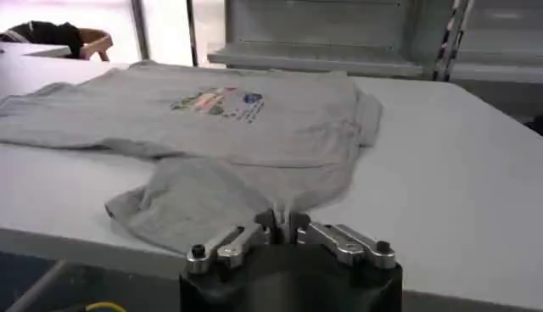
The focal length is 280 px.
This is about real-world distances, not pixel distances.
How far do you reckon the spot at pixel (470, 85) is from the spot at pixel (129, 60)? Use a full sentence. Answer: Measured in 3D, the distance from the spot at pixel (470, 85) to the spot at pixel (129, 60) is 2.17 m.
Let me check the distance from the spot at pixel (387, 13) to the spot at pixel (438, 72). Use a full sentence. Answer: In the real scene, the spot at pixel (387, 13) and the spot at pixel (438, 72) are separated by 0.54 m, point to point.
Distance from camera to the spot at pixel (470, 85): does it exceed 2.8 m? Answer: No
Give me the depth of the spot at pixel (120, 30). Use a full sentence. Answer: Seen from the camera, the spot at pixel (120, 30) lies at a depth of 1.91 m.
